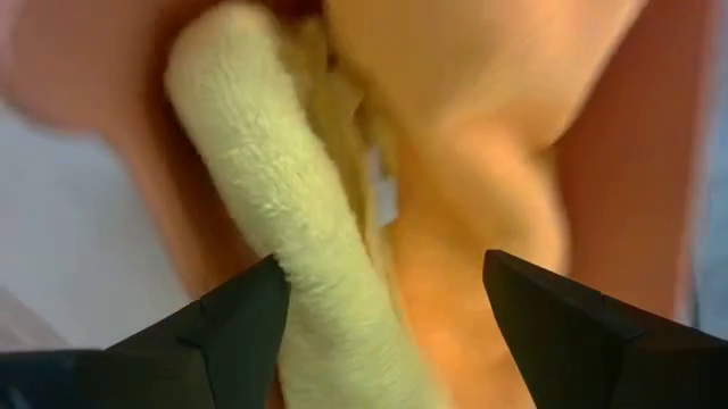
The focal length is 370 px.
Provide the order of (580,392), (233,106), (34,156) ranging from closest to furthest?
1. (580,392)
2. (233,106)
3. (34,156)

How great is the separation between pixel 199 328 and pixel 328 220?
46 millimetres

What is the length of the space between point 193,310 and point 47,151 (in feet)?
0.343

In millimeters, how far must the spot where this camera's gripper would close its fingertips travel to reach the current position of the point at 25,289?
139

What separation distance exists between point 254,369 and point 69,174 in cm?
10.8

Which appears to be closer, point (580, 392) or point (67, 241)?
point (580, 392)

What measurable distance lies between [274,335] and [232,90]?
0.060 meters

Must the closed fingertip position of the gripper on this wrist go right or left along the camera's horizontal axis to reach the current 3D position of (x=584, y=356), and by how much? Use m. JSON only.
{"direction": "right", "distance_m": 0.031}

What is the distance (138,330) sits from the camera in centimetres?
15.4

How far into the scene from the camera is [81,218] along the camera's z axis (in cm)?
13.5

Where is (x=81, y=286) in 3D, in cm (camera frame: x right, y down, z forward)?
(-10.9, 3.2, 14.2)

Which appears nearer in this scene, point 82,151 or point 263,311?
point 263,311

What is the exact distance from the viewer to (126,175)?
0.136m

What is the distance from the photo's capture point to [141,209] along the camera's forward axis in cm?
14.0

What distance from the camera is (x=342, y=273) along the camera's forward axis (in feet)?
0.338

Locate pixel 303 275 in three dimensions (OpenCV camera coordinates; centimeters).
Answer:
(-1.6, 1.9, 9.8)

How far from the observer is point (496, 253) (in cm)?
10.3

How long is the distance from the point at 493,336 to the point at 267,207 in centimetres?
11.6

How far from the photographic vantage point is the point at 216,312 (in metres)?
0.066

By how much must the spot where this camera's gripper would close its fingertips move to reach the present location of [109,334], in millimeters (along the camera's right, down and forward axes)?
(-114, 35, 41)

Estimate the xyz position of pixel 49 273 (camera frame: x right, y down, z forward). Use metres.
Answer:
(-0.117, 0.026, 0.137)

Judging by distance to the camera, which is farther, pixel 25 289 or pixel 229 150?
pixel 25 289

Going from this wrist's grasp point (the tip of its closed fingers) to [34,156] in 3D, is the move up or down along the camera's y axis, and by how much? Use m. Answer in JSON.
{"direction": "up", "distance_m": 0.035}

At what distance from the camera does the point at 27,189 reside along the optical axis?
0.418 ft

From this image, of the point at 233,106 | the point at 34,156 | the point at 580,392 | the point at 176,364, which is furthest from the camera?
the point at 34,156

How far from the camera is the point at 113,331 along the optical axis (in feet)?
0.494
